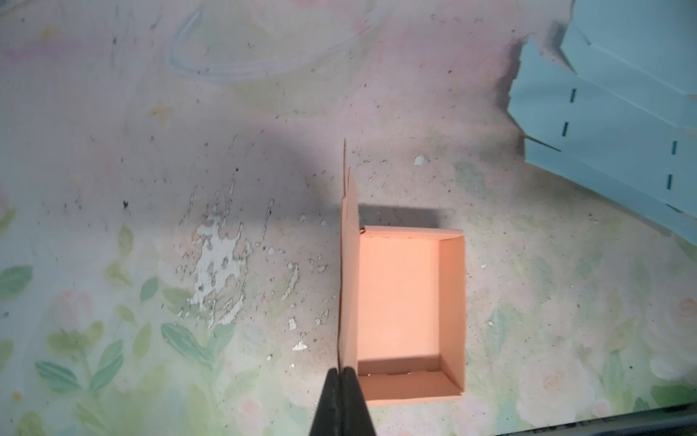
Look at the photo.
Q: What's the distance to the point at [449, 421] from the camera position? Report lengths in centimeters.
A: 28.0 centimeters
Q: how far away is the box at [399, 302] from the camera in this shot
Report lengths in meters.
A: 0.275 meters
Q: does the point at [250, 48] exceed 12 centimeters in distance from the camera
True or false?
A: true
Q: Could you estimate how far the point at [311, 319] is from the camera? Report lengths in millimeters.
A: 271 millimeters
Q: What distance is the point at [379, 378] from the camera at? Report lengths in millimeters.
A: 265 millimeters
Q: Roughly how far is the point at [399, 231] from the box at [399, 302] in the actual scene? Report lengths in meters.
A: 0.078 meters
